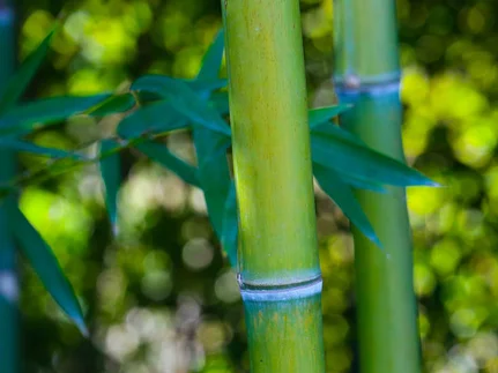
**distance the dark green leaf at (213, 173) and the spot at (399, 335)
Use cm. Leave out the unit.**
16.9

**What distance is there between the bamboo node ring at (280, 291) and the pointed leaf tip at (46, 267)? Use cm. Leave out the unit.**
26.3

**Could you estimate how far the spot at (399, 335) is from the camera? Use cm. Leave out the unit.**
88.6

